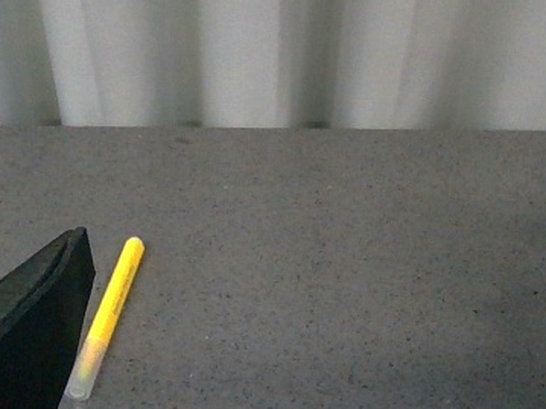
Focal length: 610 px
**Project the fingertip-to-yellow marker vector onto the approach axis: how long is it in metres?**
0.214 meters

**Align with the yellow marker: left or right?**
left

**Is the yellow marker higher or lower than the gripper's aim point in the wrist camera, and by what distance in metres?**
down by 0.246 meters

